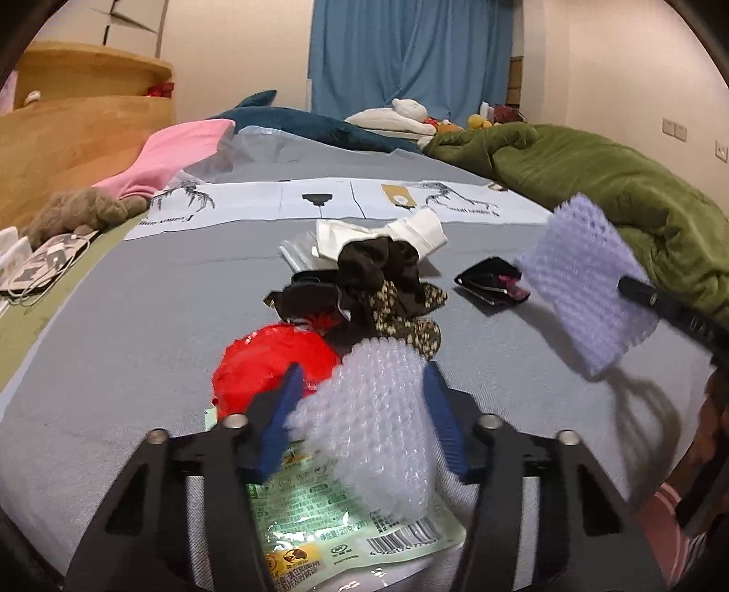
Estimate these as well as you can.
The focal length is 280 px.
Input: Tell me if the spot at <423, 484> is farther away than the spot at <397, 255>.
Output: No
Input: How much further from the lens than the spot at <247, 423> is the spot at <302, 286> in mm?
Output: Looks like 102 mm.
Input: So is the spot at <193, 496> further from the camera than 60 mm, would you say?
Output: Yes
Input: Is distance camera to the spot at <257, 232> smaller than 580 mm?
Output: Yes
